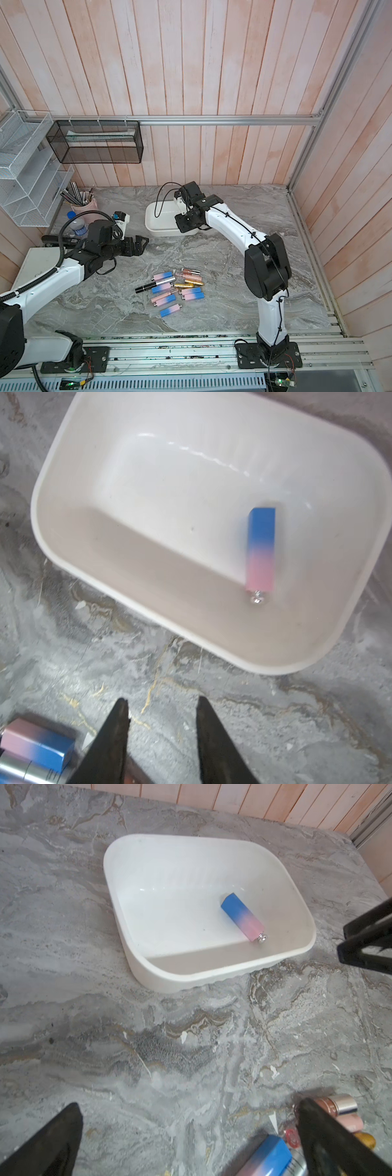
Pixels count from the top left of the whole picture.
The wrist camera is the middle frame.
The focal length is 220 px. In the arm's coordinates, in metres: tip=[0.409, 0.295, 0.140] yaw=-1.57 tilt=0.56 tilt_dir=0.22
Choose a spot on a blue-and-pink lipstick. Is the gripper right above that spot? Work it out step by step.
Blue-and-pink lipstick: pixel (261, 549)
Where the gripper would land: (182, 650)
Offset right in the image ≈ 0.071 m
Offset up in the image ≈ 0.088 m
Image right, in the arm's axes = (cos(yaw), sin(yaw)) = (cos(-1.57), sin(-1.57)) = (0.001, -1.000)
Image up, in the arm's axes = (-sin(yaw), cos(yaw)) = (1.000, 0.001)
Move = offset right × image right + offset up × image up = 0.071 × (0.001, -1.000) + 0.088 × (1.000, 0.001) = (0.088, -0.071) m
Goal = tip + move = (0.409, 0.295) + (0.088, -0.071) = (0.497, 0.224) m
Length of the move = √(0.088² + (-0.071)²) = 0.113 m
Lined up (within 0.02 m)? 0.113 ≥ 0.02, so no
